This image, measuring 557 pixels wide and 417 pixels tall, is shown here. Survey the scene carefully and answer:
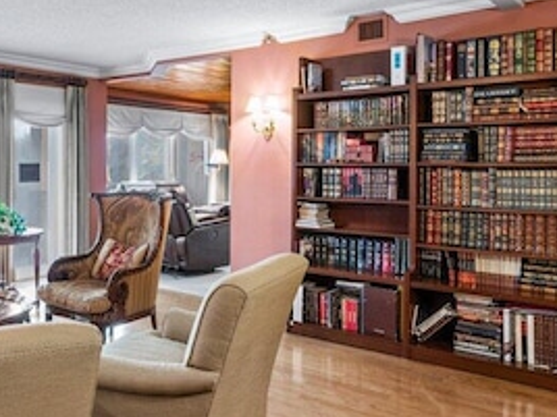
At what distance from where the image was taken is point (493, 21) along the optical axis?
4.40 meters

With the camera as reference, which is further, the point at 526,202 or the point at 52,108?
the point at 52,108

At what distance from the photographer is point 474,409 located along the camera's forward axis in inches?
144

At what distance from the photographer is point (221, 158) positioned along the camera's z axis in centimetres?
983

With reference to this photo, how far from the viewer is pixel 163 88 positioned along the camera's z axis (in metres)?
8.24

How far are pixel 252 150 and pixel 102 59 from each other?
2.25 metres

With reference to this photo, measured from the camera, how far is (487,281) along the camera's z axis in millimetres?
4300

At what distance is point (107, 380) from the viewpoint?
217cm

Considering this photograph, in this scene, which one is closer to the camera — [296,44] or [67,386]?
[67,386]

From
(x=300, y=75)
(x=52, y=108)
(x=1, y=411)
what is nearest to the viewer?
(x=1, y=411)

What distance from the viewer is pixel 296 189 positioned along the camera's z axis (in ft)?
16.2

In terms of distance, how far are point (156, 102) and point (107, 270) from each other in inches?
200

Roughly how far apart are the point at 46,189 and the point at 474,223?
474cm

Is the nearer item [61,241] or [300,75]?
[300,75]

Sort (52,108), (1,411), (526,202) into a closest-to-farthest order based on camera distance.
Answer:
(1,411), (526,202), (52,108)

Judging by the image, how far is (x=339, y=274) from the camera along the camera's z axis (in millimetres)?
4714

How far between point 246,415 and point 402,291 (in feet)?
7.16

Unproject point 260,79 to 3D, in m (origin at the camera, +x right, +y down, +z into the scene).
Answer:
(-0.19, -1.17, 5.38)

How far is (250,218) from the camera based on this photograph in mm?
5475

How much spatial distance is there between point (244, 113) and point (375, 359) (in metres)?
2.37

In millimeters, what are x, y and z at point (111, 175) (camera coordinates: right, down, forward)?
(-2597, -519, 8894)

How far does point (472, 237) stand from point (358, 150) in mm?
1005

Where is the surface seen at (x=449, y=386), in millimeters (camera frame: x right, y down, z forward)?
(997, 1074, 3988)
